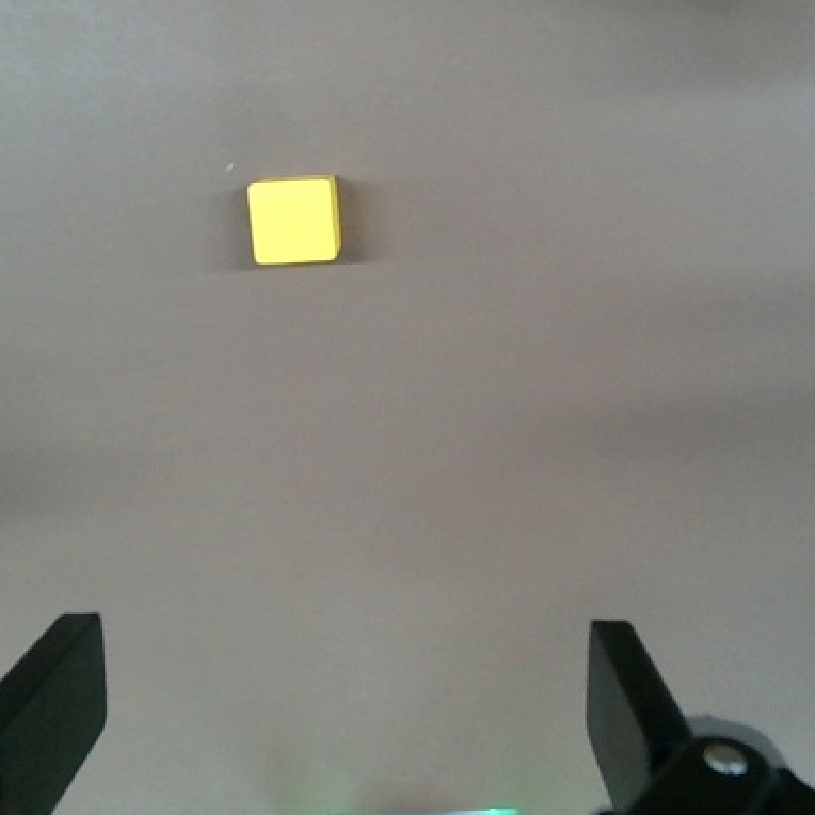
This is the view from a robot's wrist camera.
> With respect to the gripper, is the block located on the left or on the right?
That's left.
> Depth estimate for the block, please.
501 millimeters.
> Homework: in the wrist camera image, how far above or below the gripper axis is the block?
About 92 millimeters up.
